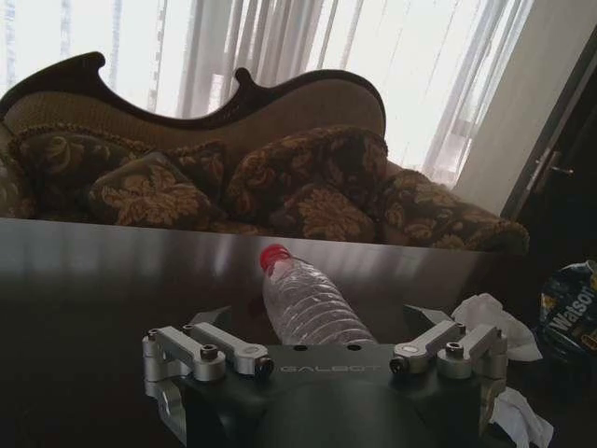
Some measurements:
Is the tissue wads near <491, 316> nearer than 1m to the camera or not?
Options: Yes | No
-> Yes
Is pixel <371, 149> nearer than 4m to the camera or not?
Options: No | Yes
-> Yes
Which sits in front relative to the camera, pixel <195, 274> or the wrapper near <571, 309>?
Options: pixel <195, 274> | the wrapper near <571, 309>
-> pixel <195, 274>
Camera-to-pixel <125, 147> range?
Options: 0.58m | 0.38m | 1.32m | 0.88m
-> 1.32m
I want to know how far pixel <389, 50> is from the camera.
Options: 1.62m | 5.32m | 3.58m | 2.41m
-> 2.41m
What's the depth to pixel <566, 360>?
Options: 0.21m | 1.65m | 0.83m | 0.42m
-> 0.42m
State how much farther from the camera pixel <256, 129> is than pixel <120, 145>.
Options: 0.32m | 0.05m | 0.17m | 0.09m
-> 0.32m
Estimate the real-world distance between the wrapper near <571, 309> and pixel <256, 129>.
Options: 0.95m | 0.65m | 1.41m
-> 1.41m
